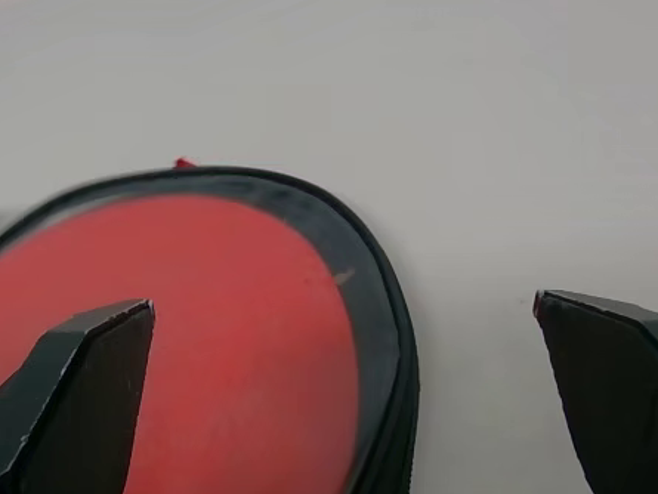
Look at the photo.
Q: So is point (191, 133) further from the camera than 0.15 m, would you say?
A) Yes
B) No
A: A)
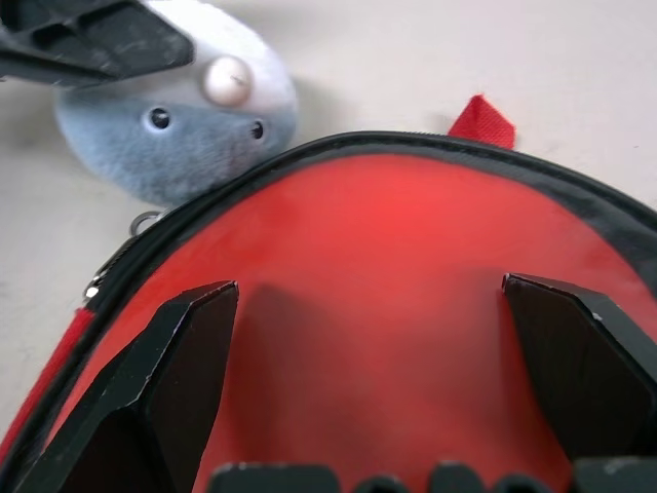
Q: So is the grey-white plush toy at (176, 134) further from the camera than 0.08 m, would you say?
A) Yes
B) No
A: A)
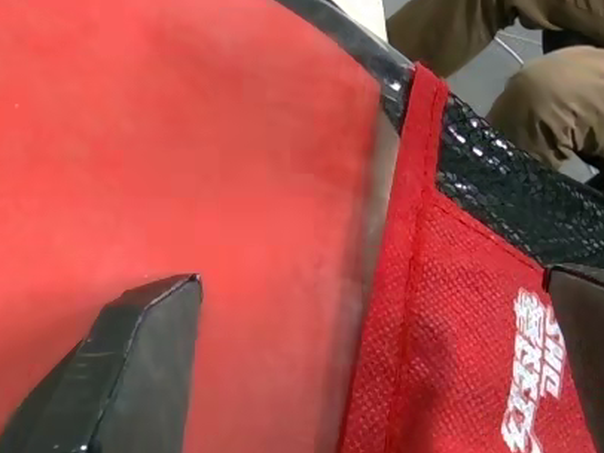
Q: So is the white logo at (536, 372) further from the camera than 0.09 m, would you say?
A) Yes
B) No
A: A)
